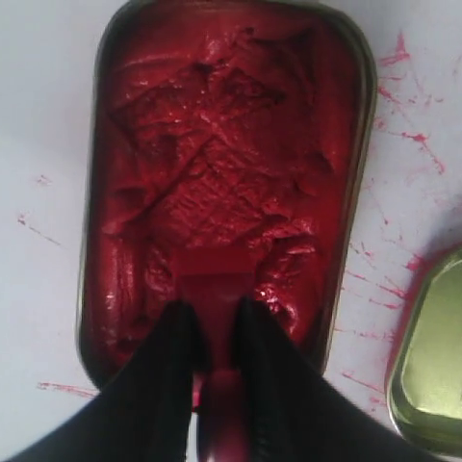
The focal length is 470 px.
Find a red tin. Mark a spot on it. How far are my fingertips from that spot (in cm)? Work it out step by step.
Where the fingertips would meet: at (215, 335), depth ~ 12.0 cm
Red tin: at (88, 242), depth ~ 15.8 cm
Forward = object depth - fingertip depth = 15.8 - 12.0 = 3.8 cm
Right of the fingertips ~ -4.2 cm
Down from the fingertips ~ -2.1 cm
Straight-line distance = sqrt(forward**2 + right**2 + down**2) = sqrt(3.8**2 + (-4.2)**2 + (-2.1)**2) = 6.0 cm
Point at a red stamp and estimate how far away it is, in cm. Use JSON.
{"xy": [213, 287], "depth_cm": 11.6}
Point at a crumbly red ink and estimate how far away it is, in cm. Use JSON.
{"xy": [220, 155], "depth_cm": 15.9}
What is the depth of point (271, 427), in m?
0.069
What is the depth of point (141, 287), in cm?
16.4
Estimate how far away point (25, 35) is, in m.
0.156
